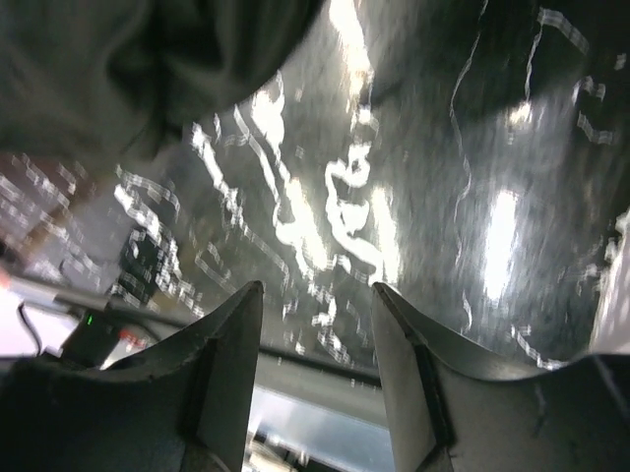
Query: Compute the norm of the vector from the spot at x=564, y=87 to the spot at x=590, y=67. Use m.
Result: Around 0.008 meters, point to point.
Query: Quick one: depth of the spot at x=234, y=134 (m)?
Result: That's 0.186 meters.
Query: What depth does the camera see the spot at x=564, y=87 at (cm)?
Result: Somewhere near 11.8 centimeters.
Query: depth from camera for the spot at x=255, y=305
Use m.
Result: I'd say 0.132 meters.
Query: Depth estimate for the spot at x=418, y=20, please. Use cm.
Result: It's 11.9 centimeters away.
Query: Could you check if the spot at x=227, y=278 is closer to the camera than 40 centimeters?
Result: yep
